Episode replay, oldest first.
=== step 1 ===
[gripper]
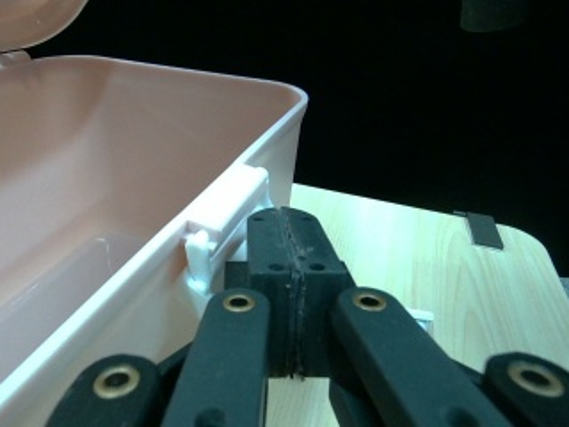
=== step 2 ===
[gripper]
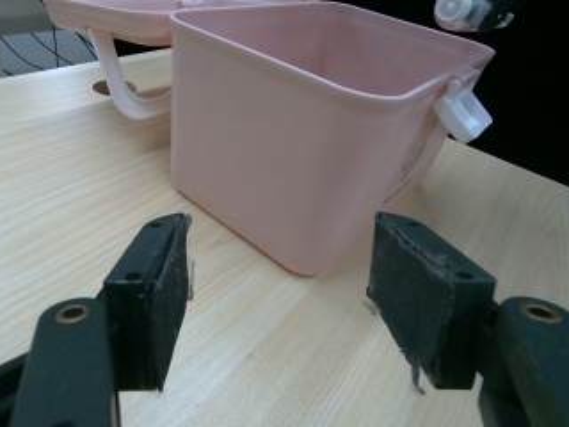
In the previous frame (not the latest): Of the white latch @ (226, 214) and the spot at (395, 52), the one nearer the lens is the white latch @ (226, 214).
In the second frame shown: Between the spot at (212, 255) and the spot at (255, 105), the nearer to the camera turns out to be the spot at (255, 105).
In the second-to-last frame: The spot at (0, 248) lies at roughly 207 mm from the camera.
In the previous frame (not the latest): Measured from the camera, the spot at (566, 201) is 726 mm away.
